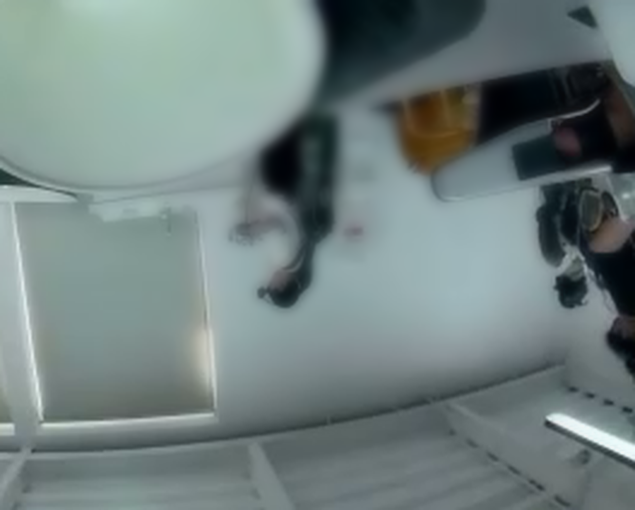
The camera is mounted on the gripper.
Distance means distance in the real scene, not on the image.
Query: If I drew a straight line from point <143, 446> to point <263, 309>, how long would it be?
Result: The distance from point <143, 446> to point <263, 309> is 1.79 m.
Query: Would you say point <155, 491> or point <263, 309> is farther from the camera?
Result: Ranking point <155, 491> and point <263, 309> by depth, the farther comes out as point <263, 309>.
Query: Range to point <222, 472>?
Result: The range from the camera to point <222, 472> is 2.91 m.
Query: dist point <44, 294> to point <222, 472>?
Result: In the real scene, point <44, 294> and point <222, 472> are separated by 2.38 m, point to point.
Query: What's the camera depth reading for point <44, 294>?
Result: The camera's distance to point <44, 294> comes out to 2.66 m.
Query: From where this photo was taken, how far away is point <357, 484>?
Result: Point <357, 484> lies at roughly 2.94 m from the camera.
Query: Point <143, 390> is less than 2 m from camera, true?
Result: no
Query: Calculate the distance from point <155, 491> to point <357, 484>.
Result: Measured in 3D, the distance from point <155, 491> to point <357, 484> is 1.72 m.
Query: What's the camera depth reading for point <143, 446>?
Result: Measured from the camera, point <143, 446> is 2.95 m away.
